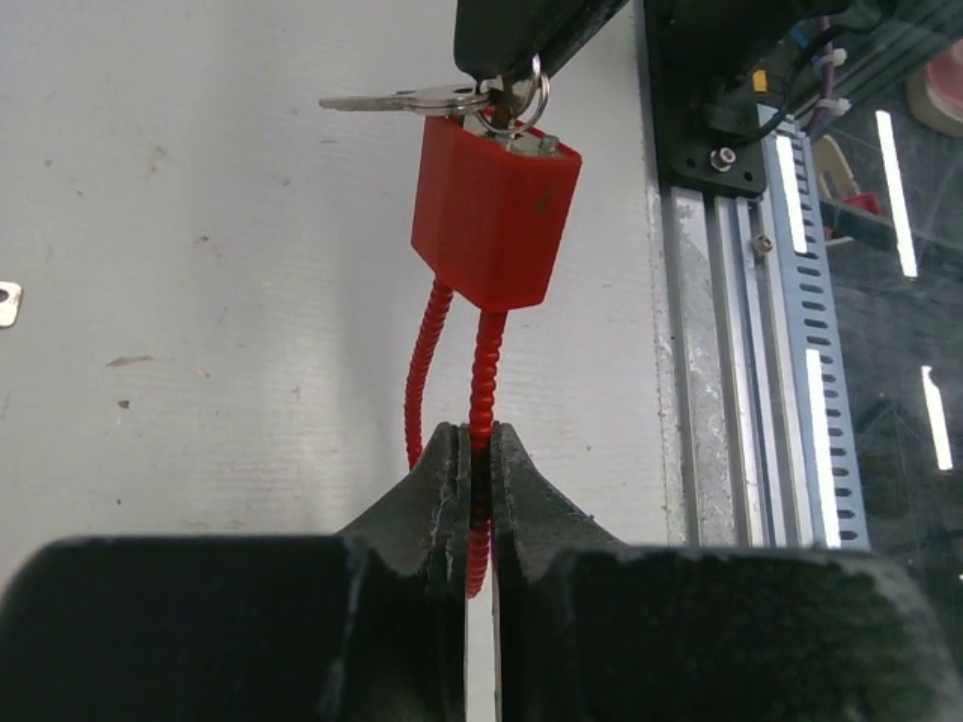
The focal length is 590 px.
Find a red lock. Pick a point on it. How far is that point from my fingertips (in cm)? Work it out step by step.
Where the fingertips would meet: at (482, 438), depth ≈ 14.9 cm
Red lock: at (492, 202), depth ≈ 10.4 cm
Ahead = object depth − fingertip depth = 10.4 − 14.9 = -4.5 cm
Right of the fingertips ≈ 0.2 cm
Down from the fingertips ≈ -4.7 cm
Straight-line distance = √(ahead² + right² + down²) = √((-4.5)² + 0.2² + (-4.7)²) = 6.5 cm
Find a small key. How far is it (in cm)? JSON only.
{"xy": [449, 98], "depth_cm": 10.8}
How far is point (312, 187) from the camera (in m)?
0.261
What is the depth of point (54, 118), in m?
0.233
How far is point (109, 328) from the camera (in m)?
0.221
